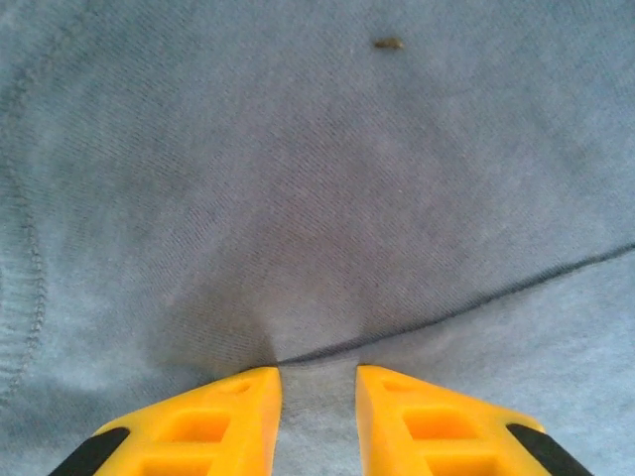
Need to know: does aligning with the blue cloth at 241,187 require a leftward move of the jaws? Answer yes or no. Yes.
